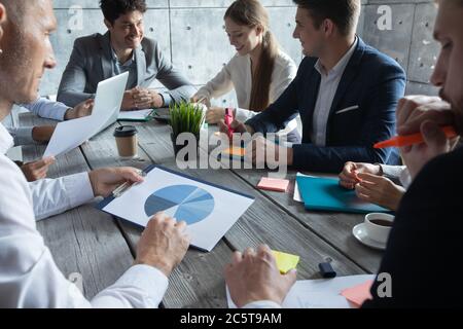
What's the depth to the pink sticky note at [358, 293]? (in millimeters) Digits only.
1006

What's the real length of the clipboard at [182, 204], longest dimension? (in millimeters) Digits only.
315

